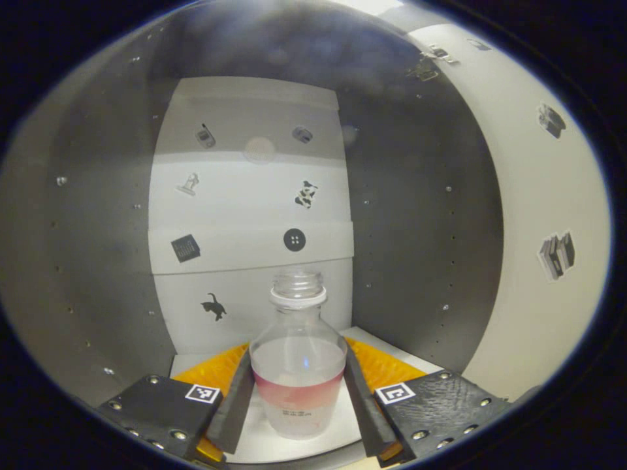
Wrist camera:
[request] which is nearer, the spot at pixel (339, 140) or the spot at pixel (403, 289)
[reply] The spot at pixel (403, 289)
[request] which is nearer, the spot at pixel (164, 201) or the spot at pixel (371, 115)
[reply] The spot at pixel (164, 201)
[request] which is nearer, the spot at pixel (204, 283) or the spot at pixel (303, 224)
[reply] The spot at pixel (204, 283)
